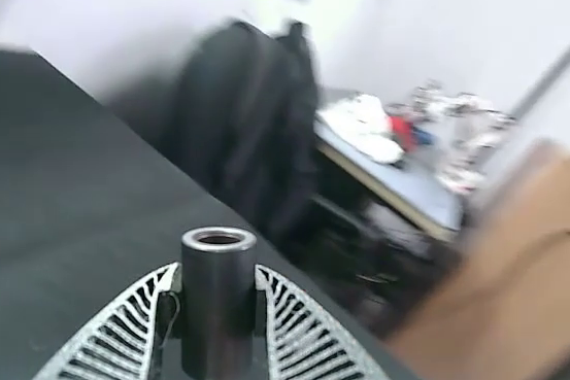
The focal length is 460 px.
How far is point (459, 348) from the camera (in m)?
1.451
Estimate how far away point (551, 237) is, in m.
1.276
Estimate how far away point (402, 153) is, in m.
1.508
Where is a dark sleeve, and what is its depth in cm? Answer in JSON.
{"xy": [216, 305], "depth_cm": 12.3}
